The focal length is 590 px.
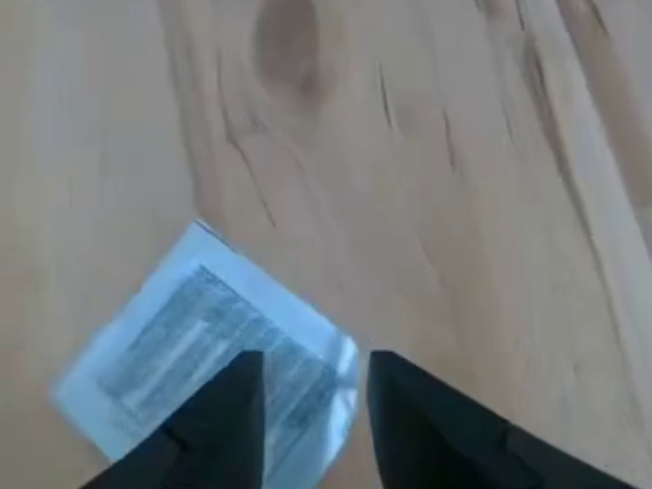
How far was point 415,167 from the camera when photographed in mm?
135

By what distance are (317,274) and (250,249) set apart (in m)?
0.016

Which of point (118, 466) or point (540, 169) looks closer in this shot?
point (118, 466)

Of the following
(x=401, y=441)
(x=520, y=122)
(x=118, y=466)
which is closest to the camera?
(x=118, y=466)

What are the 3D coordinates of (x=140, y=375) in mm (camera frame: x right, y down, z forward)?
(-40, 28, 120)

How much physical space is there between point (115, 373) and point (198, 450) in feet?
0.209

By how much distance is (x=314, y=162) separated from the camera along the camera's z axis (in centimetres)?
13.7

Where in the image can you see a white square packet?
[203, 361]

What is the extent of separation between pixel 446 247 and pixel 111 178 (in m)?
0.080

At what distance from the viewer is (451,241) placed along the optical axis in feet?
0.424

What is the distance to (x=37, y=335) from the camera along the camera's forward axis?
12.7 cm

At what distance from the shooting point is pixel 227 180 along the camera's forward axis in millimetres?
137

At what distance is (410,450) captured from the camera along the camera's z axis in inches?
3.25

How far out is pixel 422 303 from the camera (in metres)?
0.125

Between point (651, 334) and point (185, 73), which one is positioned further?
point (185, 73)

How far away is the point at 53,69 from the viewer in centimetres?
15.0

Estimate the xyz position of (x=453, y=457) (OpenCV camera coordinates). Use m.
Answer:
(0.015, 0.025, 0.069)

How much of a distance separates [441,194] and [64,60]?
10.3 cm
